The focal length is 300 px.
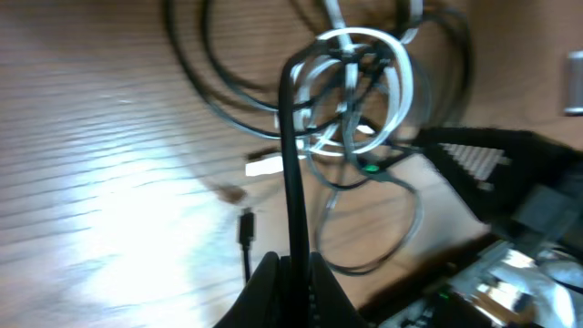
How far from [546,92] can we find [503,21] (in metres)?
0.167

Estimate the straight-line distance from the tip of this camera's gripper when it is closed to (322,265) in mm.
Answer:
18

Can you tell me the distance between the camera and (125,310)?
203 mm

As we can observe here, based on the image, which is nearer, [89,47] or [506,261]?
[89,47]

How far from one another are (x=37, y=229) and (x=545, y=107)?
0.561 metres

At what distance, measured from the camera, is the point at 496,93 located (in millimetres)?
333

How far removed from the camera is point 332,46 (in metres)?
0.203

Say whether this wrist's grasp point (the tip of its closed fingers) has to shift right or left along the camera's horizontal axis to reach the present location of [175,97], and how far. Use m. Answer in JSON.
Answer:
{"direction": "left", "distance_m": 0.067}

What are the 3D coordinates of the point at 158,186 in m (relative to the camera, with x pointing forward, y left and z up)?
(0.184, 0.084, -0.014)

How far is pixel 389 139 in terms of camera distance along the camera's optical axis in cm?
27.2

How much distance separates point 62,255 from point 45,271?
0.040 ft

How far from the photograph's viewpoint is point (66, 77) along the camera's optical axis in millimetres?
143

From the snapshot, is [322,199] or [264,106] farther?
[322,199]

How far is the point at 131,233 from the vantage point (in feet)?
0.610

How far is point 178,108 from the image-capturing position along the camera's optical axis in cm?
17.4

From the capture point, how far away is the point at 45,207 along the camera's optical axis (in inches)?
6.21

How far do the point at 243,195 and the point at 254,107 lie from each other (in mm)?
64

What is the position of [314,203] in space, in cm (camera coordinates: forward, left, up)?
(25.5, -1.8, -3.4)

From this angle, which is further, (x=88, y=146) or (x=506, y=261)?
(x=506, y=261)

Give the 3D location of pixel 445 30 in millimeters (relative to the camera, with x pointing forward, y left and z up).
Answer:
(259, -135, 118)

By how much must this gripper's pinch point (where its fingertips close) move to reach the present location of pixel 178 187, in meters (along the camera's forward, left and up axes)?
(0.095, 0.073, 0.019)

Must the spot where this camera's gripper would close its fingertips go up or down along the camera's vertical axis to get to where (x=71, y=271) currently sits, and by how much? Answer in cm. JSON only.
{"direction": "down", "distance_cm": 3.1}

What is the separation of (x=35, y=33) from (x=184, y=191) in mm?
108

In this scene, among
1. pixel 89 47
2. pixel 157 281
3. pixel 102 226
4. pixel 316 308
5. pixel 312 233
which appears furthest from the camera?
pixel 312 233

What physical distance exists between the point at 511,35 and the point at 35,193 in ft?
1.396

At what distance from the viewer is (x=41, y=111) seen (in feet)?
0.468

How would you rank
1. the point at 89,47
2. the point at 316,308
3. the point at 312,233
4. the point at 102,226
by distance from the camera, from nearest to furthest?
the point at 316,308 → the point at 89,47 → the point at 102,226 → the point at 312,233
